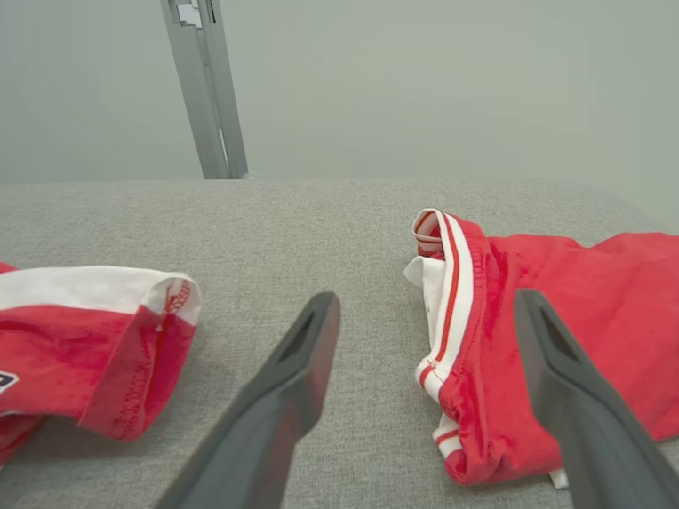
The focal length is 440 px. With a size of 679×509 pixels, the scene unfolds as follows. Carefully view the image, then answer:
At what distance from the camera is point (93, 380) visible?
183mm

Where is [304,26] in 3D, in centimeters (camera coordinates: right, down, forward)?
(-4.9, -32.7, 65.0)

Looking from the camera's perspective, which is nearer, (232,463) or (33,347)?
(232,463)

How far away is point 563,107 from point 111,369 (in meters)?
0.73

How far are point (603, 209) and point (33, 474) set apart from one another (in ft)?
1.47

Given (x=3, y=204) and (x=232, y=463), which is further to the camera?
(x=3, y=204)

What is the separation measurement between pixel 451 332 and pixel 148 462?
144 mm

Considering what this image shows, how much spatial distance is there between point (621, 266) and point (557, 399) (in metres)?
0.21

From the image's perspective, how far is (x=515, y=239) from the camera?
276mm

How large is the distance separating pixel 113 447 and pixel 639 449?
0.21 metres

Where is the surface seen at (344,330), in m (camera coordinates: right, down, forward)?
(0.003, 0.044, 0.251)

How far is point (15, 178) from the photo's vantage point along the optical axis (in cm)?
79.6

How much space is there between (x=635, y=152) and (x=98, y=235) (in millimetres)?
800

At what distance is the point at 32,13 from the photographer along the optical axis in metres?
0.66

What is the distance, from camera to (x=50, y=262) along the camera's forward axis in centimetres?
31.9

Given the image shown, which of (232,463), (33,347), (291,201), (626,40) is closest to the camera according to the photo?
(232,463)

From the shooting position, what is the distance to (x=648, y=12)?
23.24 inches

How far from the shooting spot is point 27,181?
79.6 centimetres

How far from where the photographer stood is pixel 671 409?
17.9cm

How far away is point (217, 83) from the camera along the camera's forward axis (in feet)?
2.31

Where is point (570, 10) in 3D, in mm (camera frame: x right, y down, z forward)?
(335, -360, 602)

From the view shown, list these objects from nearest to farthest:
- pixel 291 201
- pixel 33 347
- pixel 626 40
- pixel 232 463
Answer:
pixel 232 463 → pixel 33 347 → pixel 291 201 → pixel 626 40

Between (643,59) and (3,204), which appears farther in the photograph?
(643,59)
